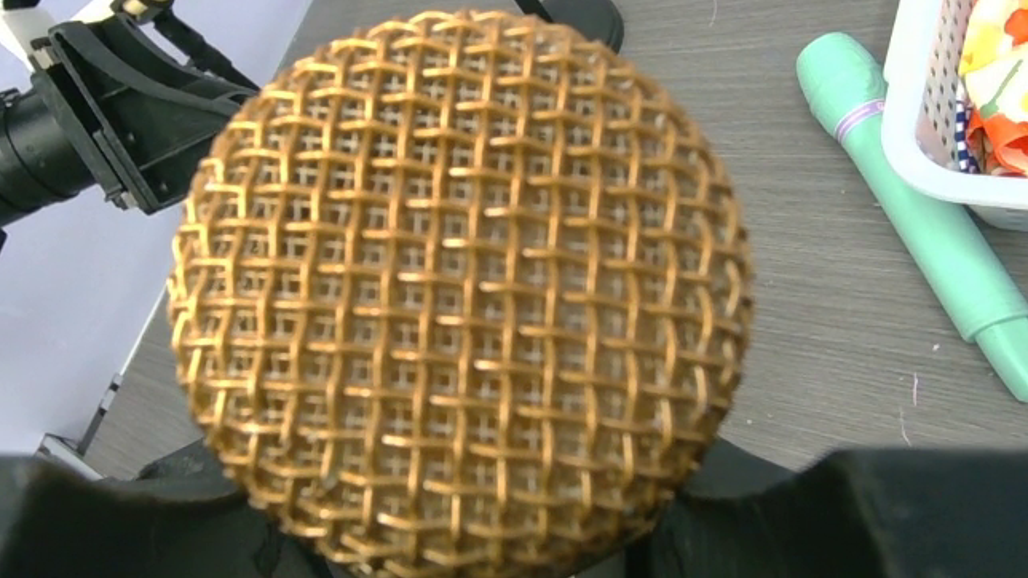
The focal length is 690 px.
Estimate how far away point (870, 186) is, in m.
0.390
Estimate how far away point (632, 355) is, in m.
0.062
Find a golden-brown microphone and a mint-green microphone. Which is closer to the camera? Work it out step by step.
Golden-brown microphone: at (463, 307), depth: about 6.1 cm
Mint-green microphone: at (840, 72), depth: about 40.4 cm
Comparison: 6.1 < 40.4
Closer: golden-brown microphone
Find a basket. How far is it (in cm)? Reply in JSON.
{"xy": [1024, 205], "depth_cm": 27.2}
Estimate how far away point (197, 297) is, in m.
0.062
